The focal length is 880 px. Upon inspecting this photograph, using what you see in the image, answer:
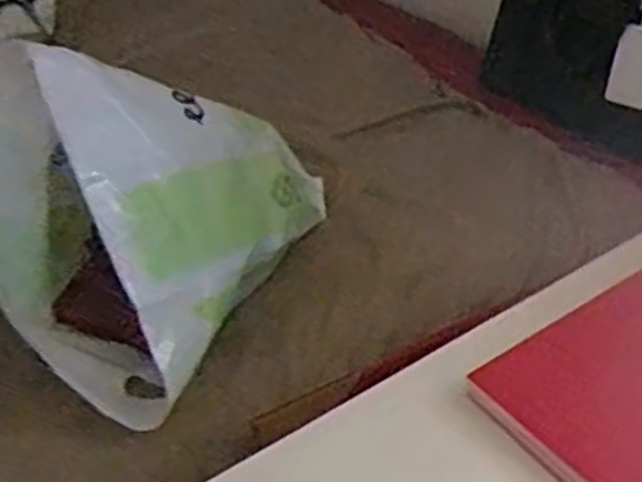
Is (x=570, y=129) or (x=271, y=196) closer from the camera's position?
(x=271, y=196)

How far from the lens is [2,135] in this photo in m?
0.659

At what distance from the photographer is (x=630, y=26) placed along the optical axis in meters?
0.953

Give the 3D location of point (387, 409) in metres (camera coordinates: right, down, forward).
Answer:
(0.039, 0.099, 0.513)

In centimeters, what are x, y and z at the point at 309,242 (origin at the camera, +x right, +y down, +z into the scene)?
(-1.1, 0.2, 86.8)

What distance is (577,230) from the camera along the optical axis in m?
0.812

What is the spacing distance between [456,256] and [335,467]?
0.352 metres

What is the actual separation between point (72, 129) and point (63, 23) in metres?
0.769

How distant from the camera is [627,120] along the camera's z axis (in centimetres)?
98.7

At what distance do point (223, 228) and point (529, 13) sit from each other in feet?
1.699

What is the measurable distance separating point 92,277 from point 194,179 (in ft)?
0.450

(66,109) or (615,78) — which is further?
(615,78)

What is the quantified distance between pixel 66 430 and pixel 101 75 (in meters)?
0.261

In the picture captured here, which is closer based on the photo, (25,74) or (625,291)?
(625,291)

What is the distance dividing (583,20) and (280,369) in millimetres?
557

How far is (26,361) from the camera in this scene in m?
0.777

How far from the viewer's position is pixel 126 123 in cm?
67.3

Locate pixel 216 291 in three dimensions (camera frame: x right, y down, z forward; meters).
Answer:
(-0.080, 0.039, 0.686)

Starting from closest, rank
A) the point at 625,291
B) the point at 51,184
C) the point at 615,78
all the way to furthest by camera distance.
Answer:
the point at 625,291 < the point at 51,184 < the point at 615,78

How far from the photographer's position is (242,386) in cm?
71.0

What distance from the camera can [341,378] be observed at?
0.725 meters

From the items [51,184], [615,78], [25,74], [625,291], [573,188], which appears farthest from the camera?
[615,78]

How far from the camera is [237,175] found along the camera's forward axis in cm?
73.8
